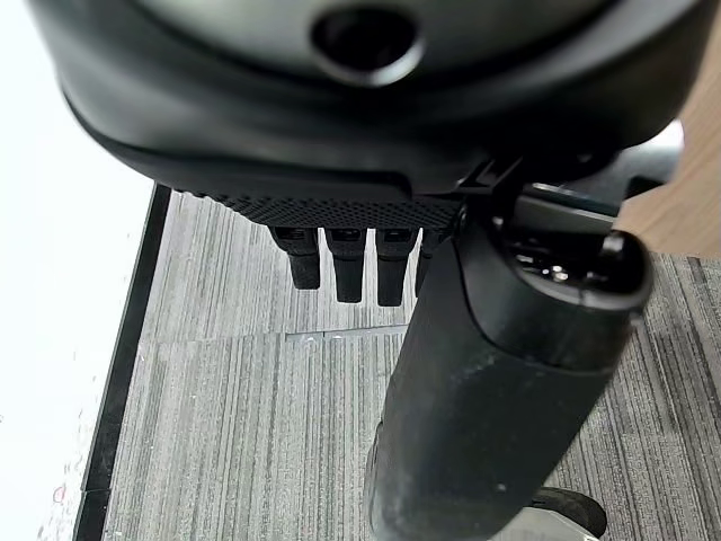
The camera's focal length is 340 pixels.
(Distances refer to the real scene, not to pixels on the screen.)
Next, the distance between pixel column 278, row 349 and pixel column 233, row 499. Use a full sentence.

Between pixel column 278, row 349 and pixel column 233, row 499, the distance is 0.251 metres.

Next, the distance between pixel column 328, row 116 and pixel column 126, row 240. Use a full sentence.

Between pixel column 328, row 116 and pixel column 126, row 240, the distance is 0.826 metres.

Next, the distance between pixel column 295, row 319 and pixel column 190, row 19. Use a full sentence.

Between pixel column 295, row 319 and pixel column 190, row 19, the distance is 0.644 metres.

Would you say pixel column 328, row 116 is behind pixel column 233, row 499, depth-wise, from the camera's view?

No.

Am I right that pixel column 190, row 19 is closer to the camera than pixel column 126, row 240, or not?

Yes.

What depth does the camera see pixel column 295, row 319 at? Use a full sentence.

Relative to the camera, pixel column 295, row 319 sits at a depth of 0.662 metres.

